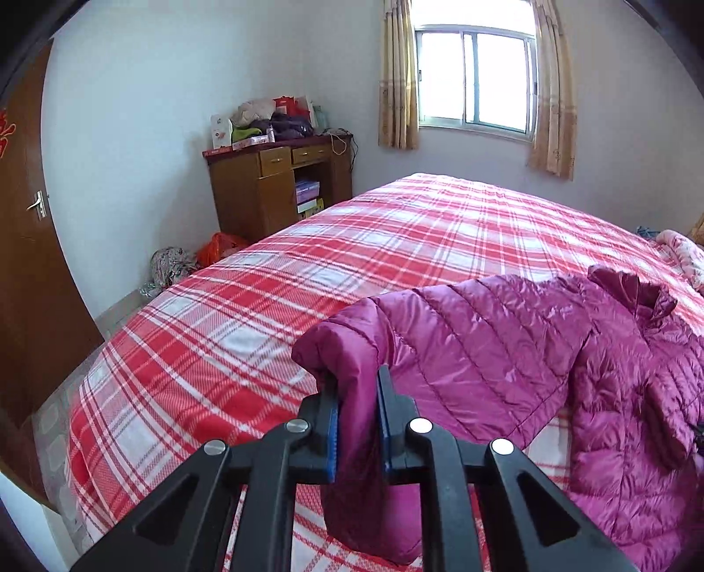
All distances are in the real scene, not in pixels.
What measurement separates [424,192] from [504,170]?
1.433 meters

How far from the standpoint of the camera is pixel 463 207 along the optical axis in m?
0.800

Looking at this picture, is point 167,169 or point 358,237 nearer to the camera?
point 358,237

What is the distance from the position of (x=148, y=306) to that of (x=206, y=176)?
1.761m

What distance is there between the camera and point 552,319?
269mm

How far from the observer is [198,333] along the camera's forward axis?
0.315 metres

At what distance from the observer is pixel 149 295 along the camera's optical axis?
138.6cm

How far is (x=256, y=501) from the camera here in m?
0.046

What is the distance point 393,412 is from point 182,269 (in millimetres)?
1896

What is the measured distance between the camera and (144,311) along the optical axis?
0.374 meters

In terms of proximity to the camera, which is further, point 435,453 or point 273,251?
point 273,251

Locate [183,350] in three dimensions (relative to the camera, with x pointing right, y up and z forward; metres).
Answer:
(-0.214, -0.059, 0.287)

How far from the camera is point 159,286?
1.431m

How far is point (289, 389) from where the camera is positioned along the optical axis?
253 millimetres

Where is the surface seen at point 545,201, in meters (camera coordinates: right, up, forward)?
(0.961, 0.516, 1.070)

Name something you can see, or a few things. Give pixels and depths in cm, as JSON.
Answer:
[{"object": "wooden desk", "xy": [273, 185], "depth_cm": 165.2}]

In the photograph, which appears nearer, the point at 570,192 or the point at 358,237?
the point at 358,237

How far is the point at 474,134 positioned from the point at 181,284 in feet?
7.554
